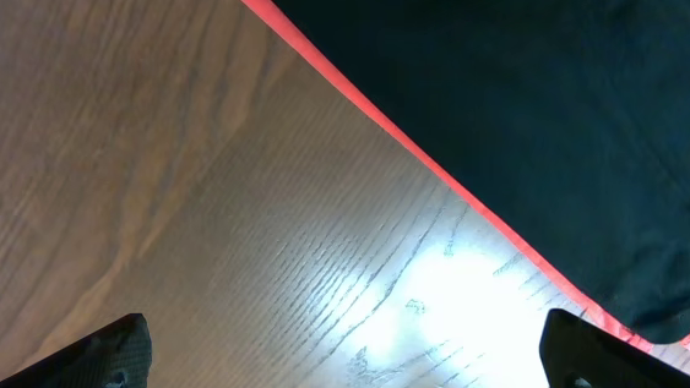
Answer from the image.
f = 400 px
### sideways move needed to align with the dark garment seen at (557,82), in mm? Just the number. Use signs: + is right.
141

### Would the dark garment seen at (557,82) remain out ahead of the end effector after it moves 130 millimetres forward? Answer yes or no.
yes

